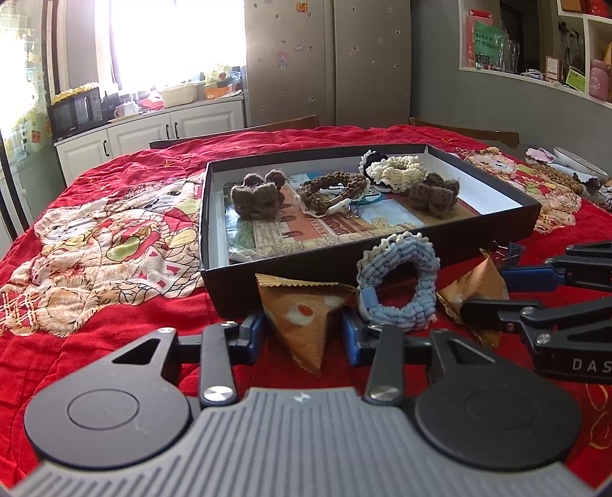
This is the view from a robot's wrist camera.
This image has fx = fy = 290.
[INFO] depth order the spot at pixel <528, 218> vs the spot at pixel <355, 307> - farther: spot at pixel <528, 218>
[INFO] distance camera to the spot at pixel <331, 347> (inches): 6.0
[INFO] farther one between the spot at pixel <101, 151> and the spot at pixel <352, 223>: spot at pixel <101, 151>
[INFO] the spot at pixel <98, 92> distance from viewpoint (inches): 49.4
